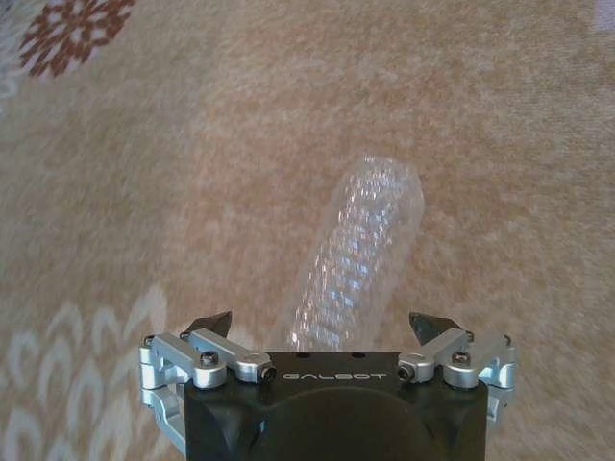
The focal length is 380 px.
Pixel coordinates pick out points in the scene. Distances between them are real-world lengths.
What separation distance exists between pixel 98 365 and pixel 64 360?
0.038 m

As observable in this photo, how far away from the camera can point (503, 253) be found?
23.8 cm

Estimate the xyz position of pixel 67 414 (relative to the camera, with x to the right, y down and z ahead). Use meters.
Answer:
(-0.192, 0.148, 0.303)

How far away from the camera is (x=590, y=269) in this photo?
0.218 meters

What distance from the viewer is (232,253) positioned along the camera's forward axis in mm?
308

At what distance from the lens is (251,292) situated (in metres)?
0.289

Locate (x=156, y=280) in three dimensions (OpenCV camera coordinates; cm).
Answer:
(-12.7, 4.1, 32.3)

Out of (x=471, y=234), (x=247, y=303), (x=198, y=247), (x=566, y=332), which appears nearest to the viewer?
(x=566, y=332)

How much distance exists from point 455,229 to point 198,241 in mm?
206

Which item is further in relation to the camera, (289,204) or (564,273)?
(289,204)

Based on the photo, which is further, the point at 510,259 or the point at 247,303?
the point at 247,303

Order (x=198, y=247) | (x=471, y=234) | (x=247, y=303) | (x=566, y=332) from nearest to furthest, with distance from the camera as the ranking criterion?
(x=566, y=332), (x=471, y=234), (x=247, y=303), (x=198, y=247)

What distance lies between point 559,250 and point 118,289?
13.33 inches

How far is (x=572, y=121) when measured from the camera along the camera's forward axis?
0.248m

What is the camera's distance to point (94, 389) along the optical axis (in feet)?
0.995

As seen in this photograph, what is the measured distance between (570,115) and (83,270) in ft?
1.366

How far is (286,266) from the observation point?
287 millimetres

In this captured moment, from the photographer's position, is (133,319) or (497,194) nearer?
(497,194)

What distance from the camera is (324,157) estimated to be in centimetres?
30.8

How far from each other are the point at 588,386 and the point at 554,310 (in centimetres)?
4.2

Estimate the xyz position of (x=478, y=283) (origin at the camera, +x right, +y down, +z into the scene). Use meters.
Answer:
(0.111, 0.032, 0.237)

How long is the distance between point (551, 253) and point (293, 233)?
173 mm

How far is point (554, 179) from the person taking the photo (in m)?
0.240
